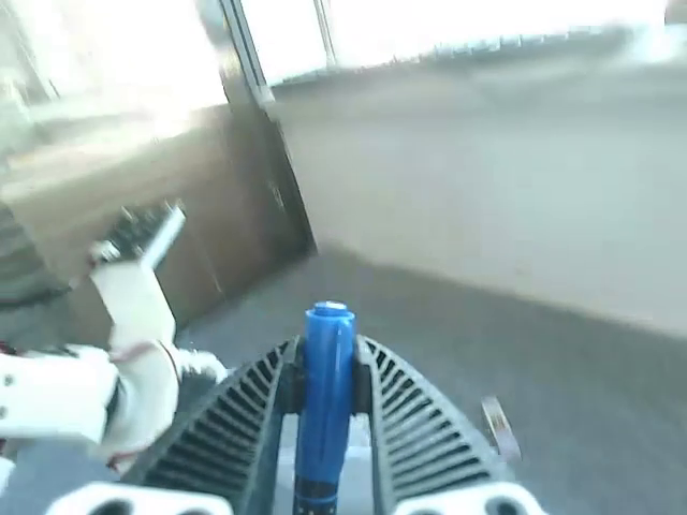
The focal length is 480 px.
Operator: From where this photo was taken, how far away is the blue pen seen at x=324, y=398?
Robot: 123 millimeters.
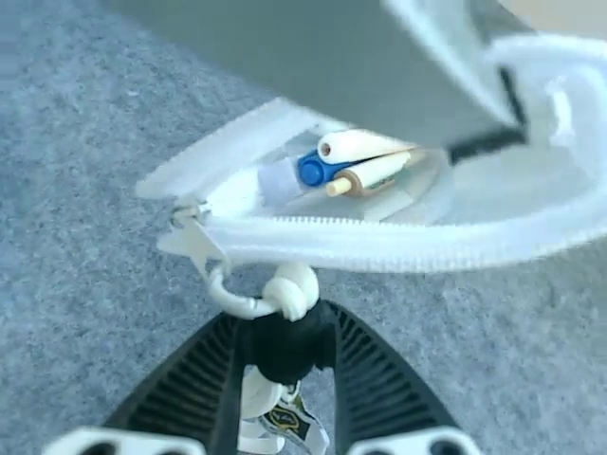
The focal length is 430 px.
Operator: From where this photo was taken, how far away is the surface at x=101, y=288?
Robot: 209 millimeters.
